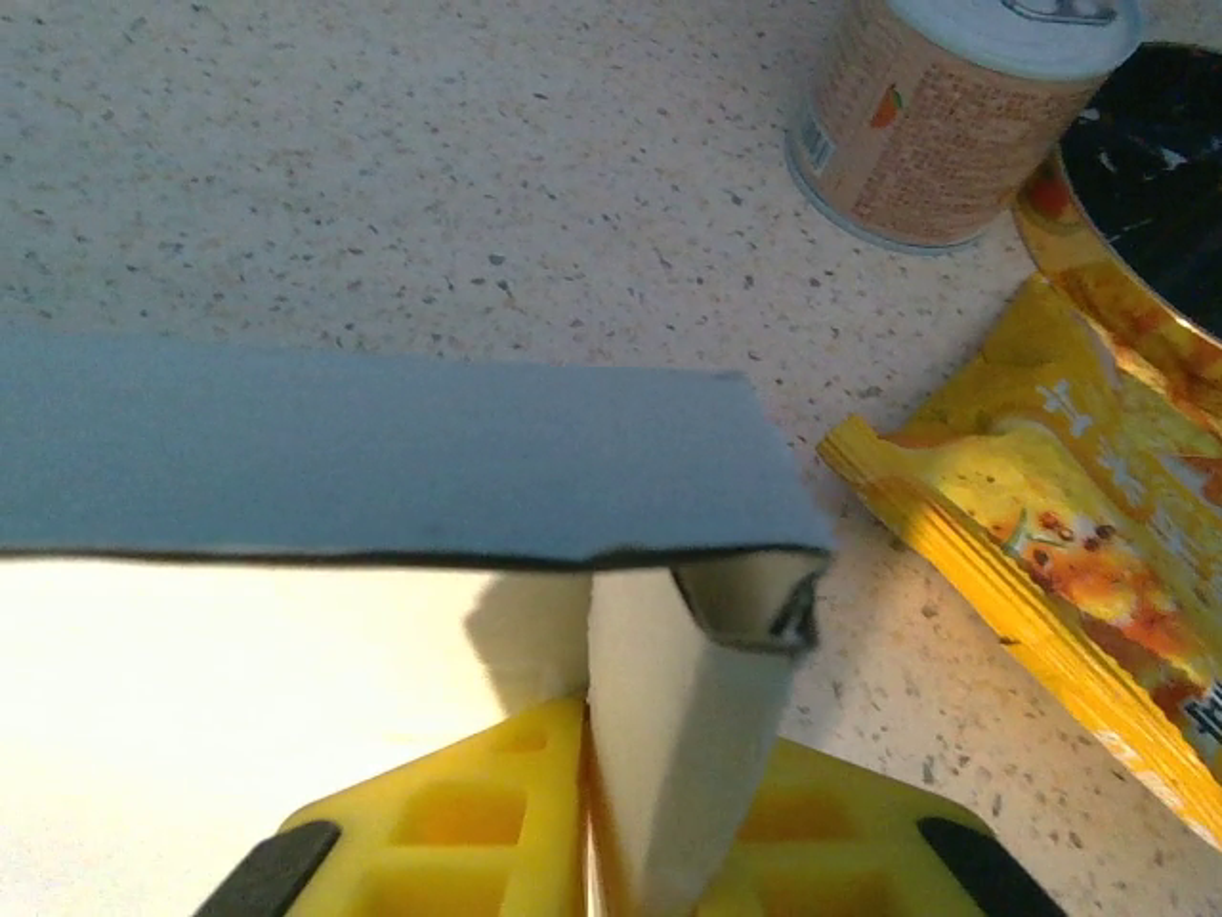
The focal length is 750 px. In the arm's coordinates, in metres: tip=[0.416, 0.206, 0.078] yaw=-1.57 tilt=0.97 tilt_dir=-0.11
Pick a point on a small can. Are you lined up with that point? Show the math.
Small can: pixel (940, 100)
Going straight down, the gripper lands at: (574, 793)
Offset right in the picture ≈ 0.085 m
Offset up in the picture ≈ 0.157 m
Picture right, in the arm's axes = (cos(yaw), sin(yaw)) = (cos(-1.57), sin(-1.57)) = (0.001, -1.000)
Picture up, in the arm's axes = (-sin(yaw), cos(yaw)) = (1.000, 0.001)
Move = offset right × picture right + offset up × picture up = 0.085 × (0.001, -1.000) + 0.157 × (1.000, 0.001) = (0.157, -0.085) m
New position = tip + move = (0.416, 0.206) + (0.157, -0.085) = (0.573, 0.121) m
Length of the move = √(0.157² + (-0.085)²) = 0.179 m
Lined up (within 0.02 m)? 0.179 ≥ 0.02, so no
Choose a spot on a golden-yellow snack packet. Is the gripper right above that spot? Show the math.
Golden-yellow snack packet: pixel (1054, 478)
Going straight down, the gripper lands at: (574, 793)
Offset right in the picture ≈ 0.096 m
Offset up in the picture ≈ 0.057 m
Picture right, in the arm's axes = (cos(yaw), sin(yaw)) = (cos(-1.57), sin(-1.57)) = (0.001, -1.000)
Picture up, in the arm's axes = (-sin(yaw), cos(yaw)) = (1.000, 0.001)
Move = offset right × picture right + offset up × picture up = 0.096 × (0.001, -1.000) + 0.057 × (1.000, 0.001) = (0.057, -0.096) m
New position = tip + move = (0.416, 0.206) + (0.057, -0.096) = (0.473, 0.110) m
Length of the move = √(0.057² + (-0.096)²) = 0.112 m
Lined up (within 0.02 m)? 0.112 ≥ 0.02, so no
